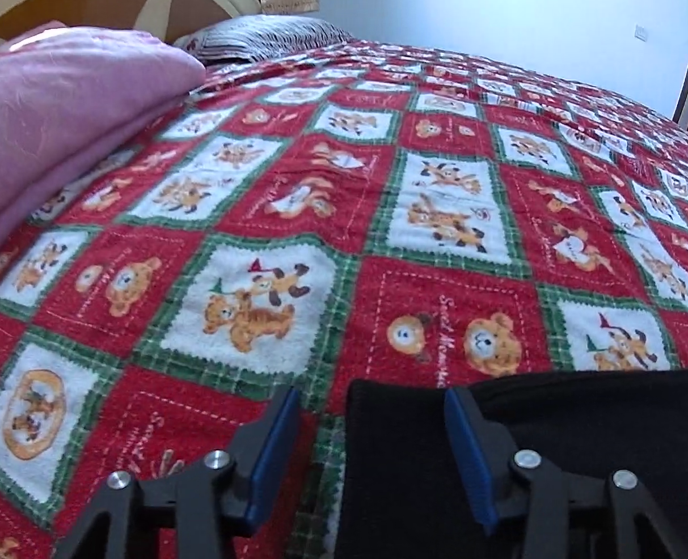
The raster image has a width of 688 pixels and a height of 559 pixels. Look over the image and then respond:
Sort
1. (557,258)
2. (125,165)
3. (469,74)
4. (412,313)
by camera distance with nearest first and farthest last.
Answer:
(412,313)
(557,258)
(125,165)
(469,74)

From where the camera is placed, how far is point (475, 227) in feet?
0.671

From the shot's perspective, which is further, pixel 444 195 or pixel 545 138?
pixel 545 138

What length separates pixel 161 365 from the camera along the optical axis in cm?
13.2

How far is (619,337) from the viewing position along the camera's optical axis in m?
0.138

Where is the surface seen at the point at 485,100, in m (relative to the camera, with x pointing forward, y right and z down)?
(0.425, 0.198, -0.264)

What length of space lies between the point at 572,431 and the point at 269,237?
17.4cm

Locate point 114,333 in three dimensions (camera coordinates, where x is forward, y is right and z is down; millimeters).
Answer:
(143, -114, 24)

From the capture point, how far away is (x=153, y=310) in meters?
0.154

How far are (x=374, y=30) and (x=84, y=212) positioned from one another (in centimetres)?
202.2

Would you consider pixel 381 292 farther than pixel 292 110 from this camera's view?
No

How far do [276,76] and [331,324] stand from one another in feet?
1.781

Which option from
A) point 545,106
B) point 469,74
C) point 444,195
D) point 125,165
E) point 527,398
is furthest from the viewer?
point 469,74

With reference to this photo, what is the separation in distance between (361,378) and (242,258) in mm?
93

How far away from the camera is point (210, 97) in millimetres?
428

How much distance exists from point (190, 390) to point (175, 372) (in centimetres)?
1.2

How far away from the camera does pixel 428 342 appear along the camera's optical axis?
141mm

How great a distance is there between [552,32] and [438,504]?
228.0cm

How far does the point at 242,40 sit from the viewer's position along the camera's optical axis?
2.217 feet

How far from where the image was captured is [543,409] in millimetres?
106

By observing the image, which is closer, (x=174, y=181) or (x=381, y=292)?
(x=381, y=292)

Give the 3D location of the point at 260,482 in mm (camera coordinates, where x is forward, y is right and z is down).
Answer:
(68, -20, 46)

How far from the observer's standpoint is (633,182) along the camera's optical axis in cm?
30.4
